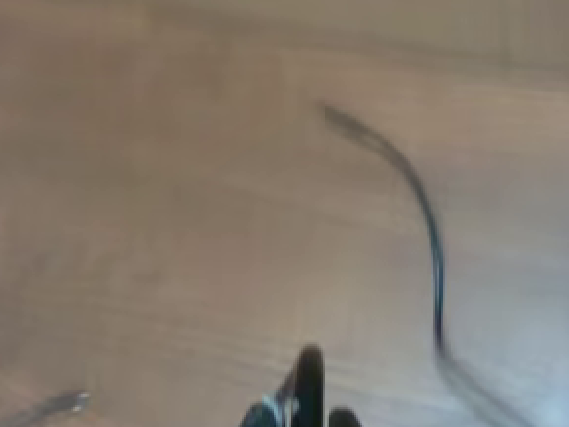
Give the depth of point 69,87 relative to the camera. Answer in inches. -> I'd say 26.4 inches.
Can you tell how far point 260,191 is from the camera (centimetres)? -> It's roughly 53.9 centimetres from the lens.
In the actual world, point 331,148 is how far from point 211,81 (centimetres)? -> About 14.9 centimetres, straight-line.
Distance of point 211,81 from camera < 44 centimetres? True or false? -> False.
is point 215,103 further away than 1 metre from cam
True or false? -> False.
